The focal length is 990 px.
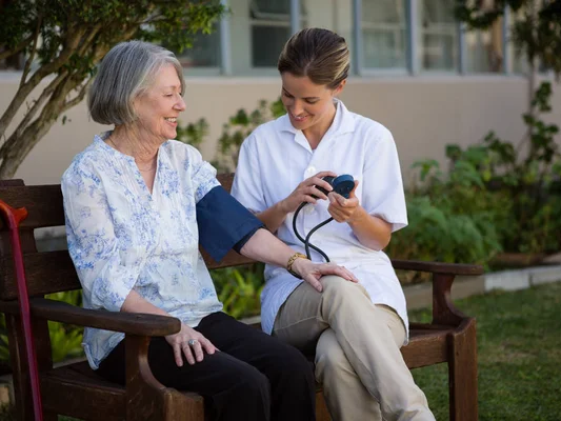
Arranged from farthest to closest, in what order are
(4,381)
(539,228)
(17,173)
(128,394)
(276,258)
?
1. (539,228)
2. (17,173)
3. (4,381)
4. (276,258)
5. (128,394)

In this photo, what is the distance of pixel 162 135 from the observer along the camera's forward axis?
3.28m

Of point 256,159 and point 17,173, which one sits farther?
point 17,173

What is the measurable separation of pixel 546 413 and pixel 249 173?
6.08 ft

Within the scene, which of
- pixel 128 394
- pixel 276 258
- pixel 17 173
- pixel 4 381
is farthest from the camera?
pixel 17 173

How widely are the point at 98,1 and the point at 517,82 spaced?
30.9 ft

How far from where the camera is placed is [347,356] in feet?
10.6

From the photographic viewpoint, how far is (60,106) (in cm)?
453

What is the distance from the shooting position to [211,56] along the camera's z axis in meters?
8.30

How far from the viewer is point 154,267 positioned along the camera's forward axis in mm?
3222

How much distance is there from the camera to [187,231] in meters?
3.34

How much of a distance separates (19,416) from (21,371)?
162mm

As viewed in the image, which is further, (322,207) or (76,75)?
(76,75)

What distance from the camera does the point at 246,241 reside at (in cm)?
352

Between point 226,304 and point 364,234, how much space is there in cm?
248

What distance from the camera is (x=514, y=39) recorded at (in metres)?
10.6

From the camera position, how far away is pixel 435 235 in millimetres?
7211

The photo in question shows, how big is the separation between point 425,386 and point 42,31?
98.3 inches

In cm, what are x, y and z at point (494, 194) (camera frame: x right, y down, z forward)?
(190, -14, 877)

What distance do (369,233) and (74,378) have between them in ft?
3.76

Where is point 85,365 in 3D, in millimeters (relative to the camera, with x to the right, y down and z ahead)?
(-666, 531, 3367)

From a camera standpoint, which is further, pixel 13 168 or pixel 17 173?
pixel 17 173

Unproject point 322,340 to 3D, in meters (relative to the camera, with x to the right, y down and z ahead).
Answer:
(0.14, 0.44, 3.32)
